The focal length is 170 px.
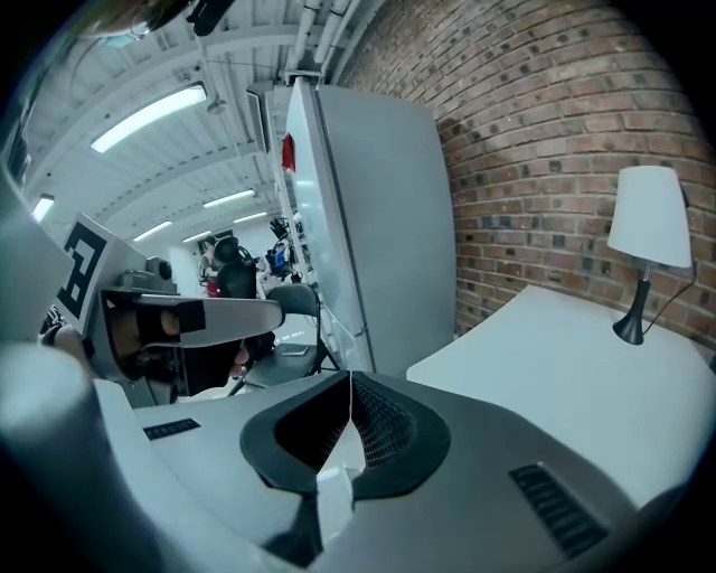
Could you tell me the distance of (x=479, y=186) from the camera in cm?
52.2

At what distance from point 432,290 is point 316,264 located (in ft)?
1.785

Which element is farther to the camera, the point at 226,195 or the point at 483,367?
the point at 226,195

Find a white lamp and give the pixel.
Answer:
[650,217]

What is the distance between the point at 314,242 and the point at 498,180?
74.9cm

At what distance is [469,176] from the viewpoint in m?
0.542

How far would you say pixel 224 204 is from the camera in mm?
3030

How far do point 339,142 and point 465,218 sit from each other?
594mm

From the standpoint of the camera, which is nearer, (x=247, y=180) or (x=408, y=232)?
(x=408, y=232)

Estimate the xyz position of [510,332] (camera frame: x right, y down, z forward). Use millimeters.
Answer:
(366, 102, 307)

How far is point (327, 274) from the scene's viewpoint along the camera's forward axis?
63.8cm

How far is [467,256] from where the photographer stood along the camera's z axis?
27.43 inches

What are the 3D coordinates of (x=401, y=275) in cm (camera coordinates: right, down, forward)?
(16.3, -4.7, 57.7)

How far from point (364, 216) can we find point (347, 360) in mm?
717

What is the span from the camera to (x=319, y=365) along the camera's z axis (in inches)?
33.73

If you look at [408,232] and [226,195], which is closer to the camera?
[408,232]

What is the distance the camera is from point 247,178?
2.826m

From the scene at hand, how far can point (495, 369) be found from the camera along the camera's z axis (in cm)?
24.4
